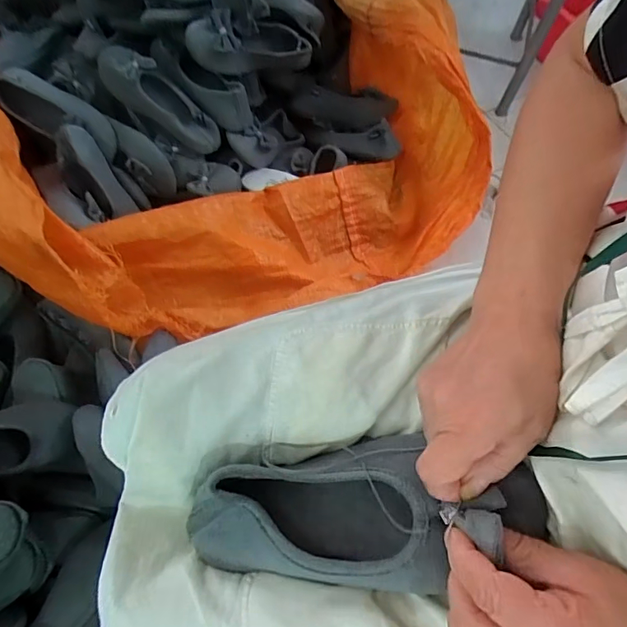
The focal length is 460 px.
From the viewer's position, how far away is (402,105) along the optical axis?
107.2cm

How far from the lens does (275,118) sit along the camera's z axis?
1.020 metres

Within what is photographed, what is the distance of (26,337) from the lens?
2.527 feet

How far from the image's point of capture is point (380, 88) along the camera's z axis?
3.486ft

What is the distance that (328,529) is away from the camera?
33.1 cm

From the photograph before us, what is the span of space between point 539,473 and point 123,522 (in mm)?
310

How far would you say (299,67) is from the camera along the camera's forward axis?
3.145 feet

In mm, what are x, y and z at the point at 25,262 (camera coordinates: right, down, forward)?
(-377, -67, 606)

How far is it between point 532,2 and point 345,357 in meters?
1.218

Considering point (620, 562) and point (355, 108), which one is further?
point (355, 108)

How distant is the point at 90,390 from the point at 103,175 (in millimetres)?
368

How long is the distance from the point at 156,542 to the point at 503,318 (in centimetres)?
30.7

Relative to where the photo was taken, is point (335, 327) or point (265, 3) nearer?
point (335, 327)

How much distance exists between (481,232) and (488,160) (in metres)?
0.158

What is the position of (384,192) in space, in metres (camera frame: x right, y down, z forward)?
(0.140, -0.238, 0.909)

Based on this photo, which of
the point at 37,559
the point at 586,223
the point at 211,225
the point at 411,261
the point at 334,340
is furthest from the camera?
the point at 411,261

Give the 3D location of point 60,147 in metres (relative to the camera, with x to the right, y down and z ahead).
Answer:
(-0.439, -0.288, 0.804)

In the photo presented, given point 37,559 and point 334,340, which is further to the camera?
point 37,559

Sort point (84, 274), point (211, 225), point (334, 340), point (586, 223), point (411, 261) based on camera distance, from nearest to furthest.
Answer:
point (586, 223), point (334, 340), point (84, 274), point (211, 225), point (411, 261)

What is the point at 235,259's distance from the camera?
2.592ft

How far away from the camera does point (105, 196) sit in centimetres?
81.1

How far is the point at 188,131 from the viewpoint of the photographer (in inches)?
34.29

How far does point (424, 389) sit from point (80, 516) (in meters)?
0.575
